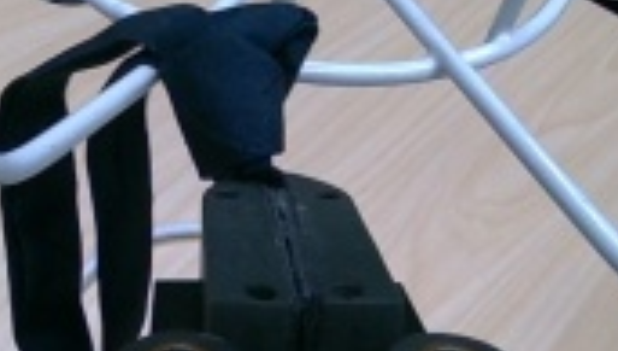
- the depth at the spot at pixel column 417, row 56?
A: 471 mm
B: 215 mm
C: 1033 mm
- A
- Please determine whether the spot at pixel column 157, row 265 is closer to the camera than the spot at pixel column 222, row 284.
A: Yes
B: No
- B
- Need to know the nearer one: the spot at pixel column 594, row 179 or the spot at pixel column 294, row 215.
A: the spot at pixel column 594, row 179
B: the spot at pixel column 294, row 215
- B
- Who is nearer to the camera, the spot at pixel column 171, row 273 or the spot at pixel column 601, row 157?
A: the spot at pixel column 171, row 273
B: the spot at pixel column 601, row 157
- A
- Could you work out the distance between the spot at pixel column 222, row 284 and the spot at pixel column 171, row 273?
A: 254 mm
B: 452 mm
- A
